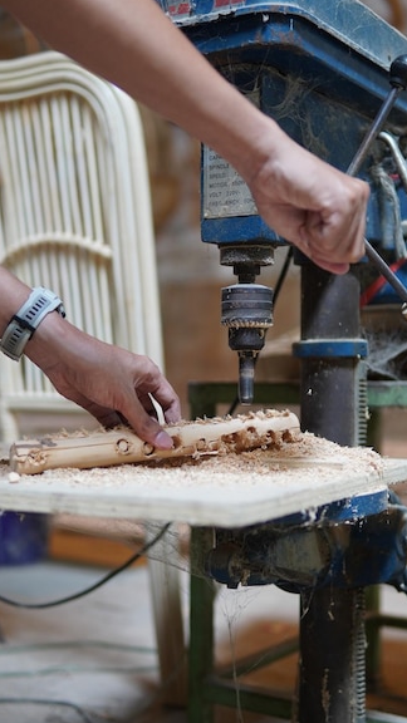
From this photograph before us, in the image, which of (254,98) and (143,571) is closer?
(254,98)

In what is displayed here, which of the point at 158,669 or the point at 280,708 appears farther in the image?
the point at 158,669

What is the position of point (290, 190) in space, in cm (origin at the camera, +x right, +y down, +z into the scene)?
(8, -16, 81)

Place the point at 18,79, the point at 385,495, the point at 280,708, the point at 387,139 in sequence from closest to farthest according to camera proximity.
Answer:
1. the point at 385,495
2. the point at 387,139
3. the point at 280,708
4. the point at 18,79

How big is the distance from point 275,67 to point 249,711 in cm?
104

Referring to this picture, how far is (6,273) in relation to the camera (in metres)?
1.04

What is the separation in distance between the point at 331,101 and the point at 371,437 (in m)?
0.85

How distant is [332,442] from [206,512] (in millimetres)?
478

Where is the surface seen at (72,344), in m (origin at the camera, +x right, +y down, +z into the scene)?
(-0.15, -0.02, 1.02)

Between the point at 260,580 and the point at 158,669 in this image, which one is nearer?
the point at 260,580

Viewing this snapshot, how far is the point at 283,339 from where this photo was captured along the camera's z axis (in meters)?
1.68

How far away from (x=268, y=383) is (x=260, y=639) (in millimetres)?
882

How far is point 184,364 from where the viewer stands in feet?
10.1

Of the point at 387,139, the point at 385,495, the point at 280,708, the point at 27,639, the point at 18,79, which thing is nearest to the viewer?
the point at 385,495

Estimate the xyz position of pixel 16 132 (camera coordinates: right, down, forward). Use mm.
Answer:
(-378, -464, 1795)

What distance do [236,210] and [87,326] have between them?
0.76 metres

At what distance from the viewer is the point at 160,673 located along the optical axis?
5.83 ft

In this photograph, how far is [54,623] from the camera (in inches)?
88.8

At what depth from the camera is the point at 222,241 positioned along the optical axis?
1.02 meters

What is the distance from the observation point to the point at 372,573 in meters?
1.18

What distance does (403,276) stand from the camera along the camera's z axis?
4.31 feet

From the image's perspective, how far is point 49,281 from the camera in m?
1.78

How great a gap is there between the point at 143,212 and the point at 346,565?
808mm
